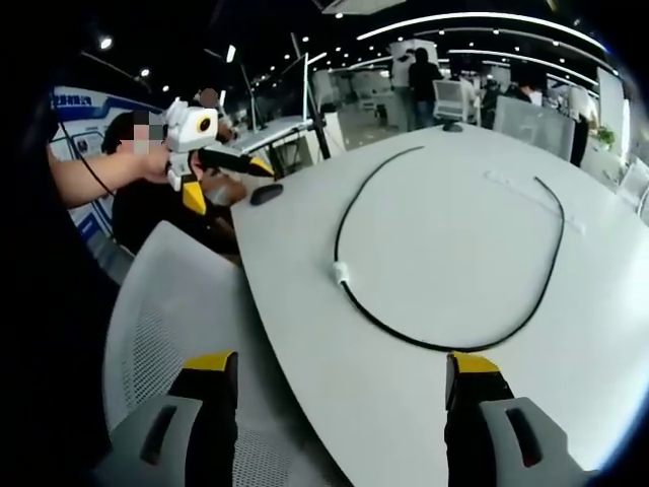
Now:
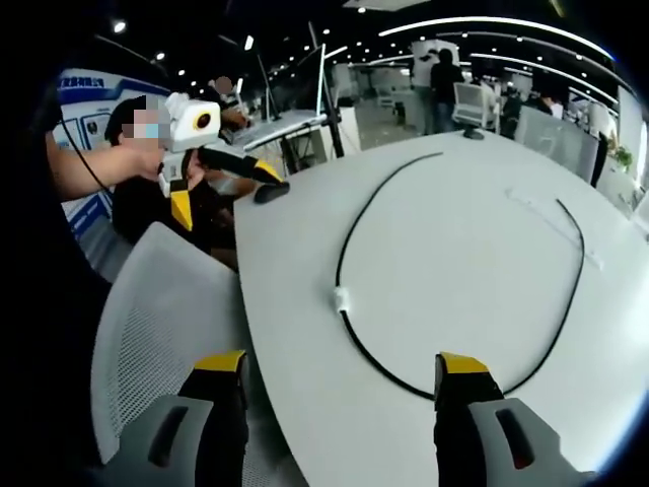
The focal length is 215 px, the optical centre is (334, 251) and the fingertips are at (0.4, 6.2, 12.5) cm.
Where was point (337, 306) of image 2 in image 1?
[338, 278]
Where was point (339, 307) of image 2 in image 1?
[339, 279]
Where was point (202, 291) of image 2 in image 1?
[211, 288]
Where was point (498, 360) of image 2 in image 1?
[486, 320]
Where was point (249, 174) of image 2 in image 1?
[246, 169]
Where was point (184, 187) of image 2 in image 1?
[194, 179]
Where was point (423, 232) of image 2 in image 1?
[409, 213]
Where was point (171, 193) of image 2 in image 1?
[183, 184]
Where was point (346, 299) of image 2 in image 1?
[345, 272]
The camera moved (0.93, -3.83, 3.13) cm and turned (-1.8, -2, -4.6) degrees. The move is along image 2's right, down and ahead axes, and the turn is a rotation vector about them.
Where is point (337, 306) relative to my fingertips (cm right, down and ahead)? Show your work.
Match in image 1: (338, 278)
Lens distortion: small
With the camera's turn undone = (338, 278) rotated by (1.8, 2, 4.6) degrees = (344, 272)
Shift in y = 272 - 306 = -34 px
Pixels from centre = 272 - 251 = 21 px
Depth = (focal length × move down - pixels from centre × move ahead) / shift = (215 × (-3.83) - 21 × 3.13) / (-34) = (-823.45 - 65.73) / (-34) = -889.18 / (-34) = 26.2 cm
Right of the camera ≈ 0.5 cm
Down from the camera ≈ 6.8 cm
From the fingertips = (right, down, depth) - fingertips = (0.5, 6.8, 26.2) - (0.4, 6.2, 12.5) = (0.1, 0.6, 13.7) cm
Between the fingers? no
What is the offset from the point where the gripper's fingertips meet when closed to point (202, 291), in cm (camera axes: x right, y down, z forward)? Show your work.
Match in image 1: (211, 288)
Lens distortion: too large to triangulate
Estimated depth ≈ 28.6 cm
Right of the camera ≈ -20.6 cm
Down from the camera ≈ 6.3 cm
From the fingertips = (right, down, depth) - fingertips = (-20.6, 6.3, 28.6) - (0.4, 6.2, 12.5) = (-21.0, 0.1, 16.1) cm
Between the fingers? no
